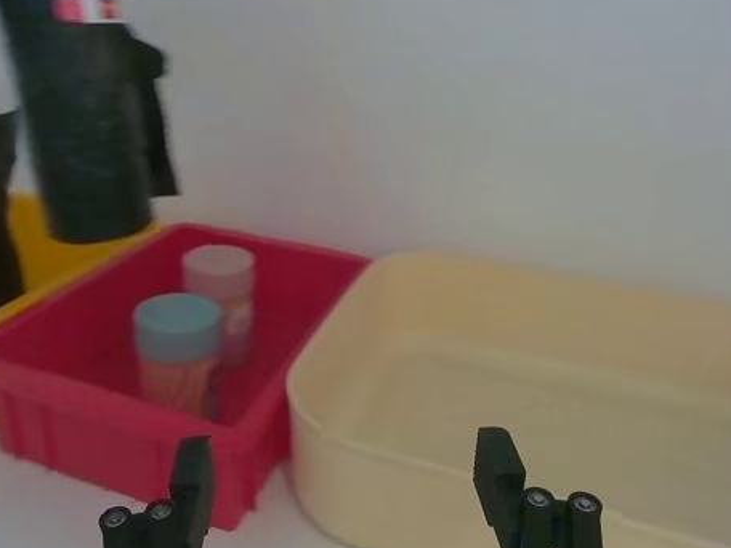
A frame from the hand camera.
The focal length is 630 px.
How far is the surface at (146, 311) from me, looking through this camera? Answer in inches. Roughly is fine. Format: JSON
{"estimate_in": 14}
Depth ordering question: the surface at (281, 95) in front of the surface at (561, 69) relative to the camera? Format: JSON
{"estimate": false}
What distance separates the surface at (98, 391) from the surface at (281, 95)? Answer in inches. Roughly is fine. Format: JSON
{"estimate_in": 11}
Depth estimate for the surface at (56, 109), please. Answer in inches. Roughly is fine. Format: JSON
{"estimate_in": 9}
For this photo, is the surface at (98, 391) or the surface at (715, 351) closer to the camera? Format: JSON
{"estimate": "surface at (98, 391)"}
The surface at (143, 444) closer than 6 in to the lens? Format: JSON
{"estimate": false}
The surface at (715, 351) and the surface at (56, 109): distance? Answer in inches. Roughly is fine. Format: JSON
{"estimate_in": 16}
